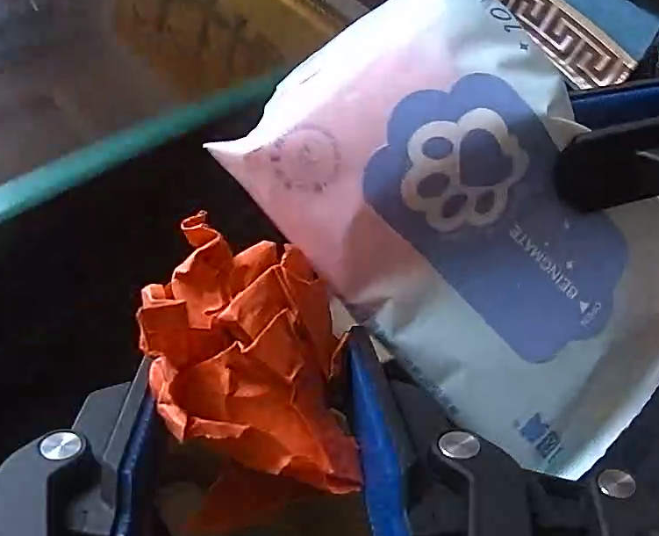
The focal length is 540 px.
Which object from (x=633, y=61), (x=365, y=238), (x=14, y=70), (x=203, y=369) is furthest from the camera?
(x=633, y=61)

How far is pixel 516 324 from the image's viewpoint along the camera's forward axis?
12.2 cm

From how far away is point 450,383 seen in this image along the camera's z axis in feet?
0.408

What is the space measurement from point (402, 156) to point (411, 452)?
6.2 cm

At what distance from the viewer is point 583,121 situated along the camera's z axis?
0.116 metres

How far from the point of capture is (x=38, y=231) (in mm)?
165

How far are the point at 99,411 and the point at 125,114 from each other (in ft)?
0.424

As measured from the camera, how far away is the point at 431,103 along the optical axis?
0.110 metres

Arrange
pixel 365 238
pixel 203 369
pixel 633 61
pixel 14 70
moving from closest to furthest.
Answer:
pixel 203 369
pixel 365 238
pixel 14 70
pixel 633 61

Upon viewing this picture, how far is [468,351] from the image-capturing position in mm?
123

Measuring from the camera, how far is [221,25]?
228 millimetres

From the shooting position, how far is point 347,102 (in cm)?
11.3

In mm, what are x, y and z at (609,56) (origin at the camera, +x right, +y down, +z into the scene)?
(392, -272, 627)

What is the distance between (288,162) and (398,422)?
0.201 ft

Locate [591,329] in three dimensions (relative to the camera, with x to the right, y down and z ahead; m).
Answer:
(0.066, 0.017, 0.125)

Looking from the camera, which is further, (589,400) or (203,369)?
(589,400)

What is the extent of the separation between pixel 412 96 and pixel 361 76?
0.48 inches

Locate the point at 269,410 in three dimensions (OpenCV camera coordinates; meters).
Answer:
(-0.011, 0.027, 0.100)

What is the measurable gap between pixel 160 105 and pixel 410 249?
0.393 feet

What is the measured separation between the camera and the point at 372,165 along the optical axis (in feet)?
0.377

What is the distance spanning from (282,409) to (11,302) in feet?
0.488

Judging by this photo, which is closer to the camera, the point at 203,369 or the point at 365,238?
the point at 203,369
